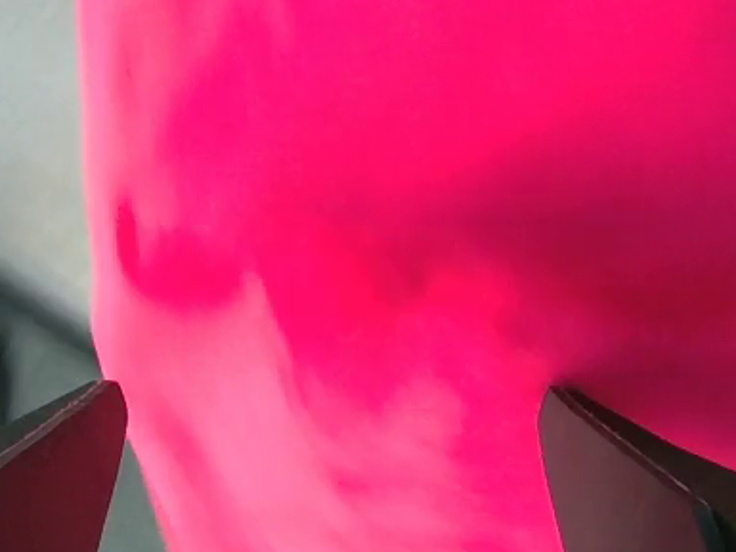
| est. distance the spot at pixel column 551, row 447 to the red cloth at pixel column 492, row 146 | 6 cm |
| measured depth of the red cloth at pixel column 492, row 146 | 14 cm |
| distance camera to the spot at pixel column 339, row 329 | 17 cm |
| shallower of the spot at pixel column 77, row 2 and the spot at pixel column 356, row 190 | the spot at pixel column 356, row 190 |
